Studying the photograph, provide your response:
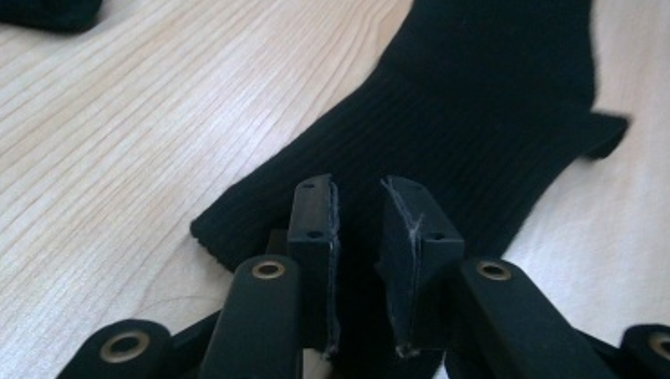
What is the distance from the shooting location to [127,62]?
14.5cm

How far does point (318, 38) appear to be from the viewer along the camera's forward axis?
0.544 feet

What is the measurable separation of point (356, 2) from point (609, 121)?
0.115 meters

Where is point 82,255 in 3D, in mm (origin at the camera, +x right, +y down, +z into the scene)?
(-71, 18, 106)

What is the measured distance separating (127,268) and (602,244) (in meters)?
0.148

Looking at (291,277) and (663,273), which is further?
(663,273)

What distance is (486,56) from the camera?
168 millimetres

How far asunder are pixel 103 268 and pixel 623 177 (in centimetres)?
17.7

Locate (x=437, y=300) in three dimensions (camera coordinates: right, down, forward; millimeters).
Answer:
(20, 21, 76)

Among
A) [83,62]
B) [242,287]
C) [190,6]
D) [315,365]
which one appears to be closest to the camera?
[242,287]

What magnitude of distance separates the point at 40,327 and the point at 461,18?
0.625ft

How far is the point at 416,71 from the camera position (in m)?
0.157

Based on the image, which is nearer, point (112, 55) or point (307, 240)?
point (307, 240)

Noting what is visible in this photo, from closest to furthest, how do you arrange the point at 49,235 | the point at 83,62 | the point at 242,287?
1. the point at 242,287
2. the point at 49,235
3. the point at 83,62

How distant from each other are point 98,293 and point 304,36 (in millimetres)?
122

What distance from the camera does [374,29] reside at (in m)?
0.174

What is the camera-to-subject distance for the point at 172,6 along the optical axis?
16.5 cm

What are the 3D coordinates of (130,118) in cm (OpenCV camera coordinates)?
(-7.0, -2.4, 13.2)

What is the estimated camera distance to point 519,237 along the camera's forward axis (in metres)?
0.118

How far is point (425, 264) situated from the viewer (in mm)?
74

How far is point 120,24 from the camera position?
0.155m

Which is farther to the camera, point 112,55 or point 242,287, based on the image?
point 112,55

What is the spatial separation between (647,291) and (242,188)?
0.417 ft
